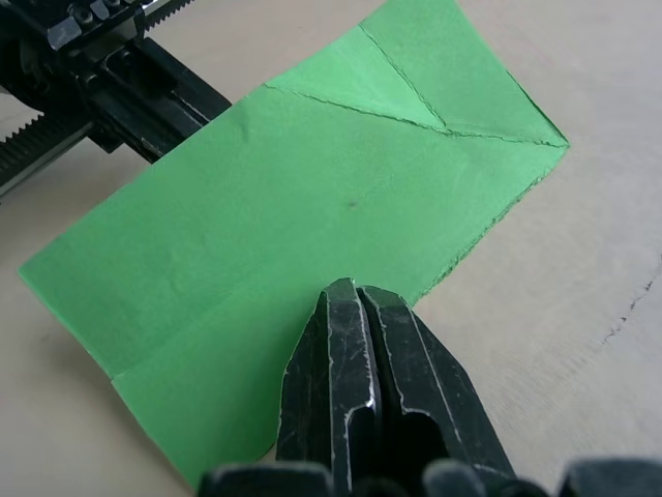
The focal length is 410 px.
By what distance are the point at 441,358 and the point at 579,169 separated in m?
0.092

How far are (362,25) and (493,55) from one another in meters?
0.052

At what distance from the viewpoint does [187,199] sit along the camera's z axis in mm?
108

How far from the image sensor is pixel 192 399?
0.096 meters

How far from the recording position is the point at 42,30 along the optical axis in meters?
0.100

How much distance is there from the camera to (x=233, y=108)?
11.8 cm

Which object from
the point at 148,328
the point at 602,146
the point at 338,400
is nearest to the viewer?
the point at 338,400

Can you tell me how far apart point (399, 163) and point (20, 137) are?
0.115m

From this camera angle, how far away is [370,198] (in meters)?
0.120

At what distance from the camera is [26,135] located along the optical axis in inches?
4.68

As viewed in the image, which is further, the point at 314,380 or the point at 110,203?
the point at 110,203

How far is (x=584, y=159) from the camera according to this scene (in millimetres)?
125

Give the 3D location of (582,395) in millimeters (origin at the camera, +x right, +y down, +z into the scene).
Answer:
(59, 35, 93)

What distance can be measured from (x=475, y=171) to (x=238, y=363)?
8.9 cm

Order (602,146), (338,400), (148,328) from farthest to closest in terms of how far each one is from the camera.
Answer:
(602,146), (148,328), (338,400)

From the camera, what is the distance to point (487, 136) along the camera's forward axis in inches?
5.13

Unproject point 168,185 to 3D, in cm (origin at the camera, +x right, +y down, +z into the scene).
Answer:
(-4.4, -1.6, 10.8)

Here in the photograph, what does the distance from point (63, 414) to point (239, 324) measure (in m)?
0.056

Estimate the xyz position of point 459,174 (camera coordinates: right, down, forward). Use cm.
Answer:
(4.0, -2.2, 12.4)

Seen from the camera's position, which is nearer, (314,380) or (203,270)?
(314,380)

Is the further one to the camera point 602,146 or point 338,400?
point 602,146

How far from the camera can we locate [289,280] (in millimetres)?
109

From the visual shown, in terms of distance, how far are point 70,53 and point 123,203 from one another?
4.4 cm
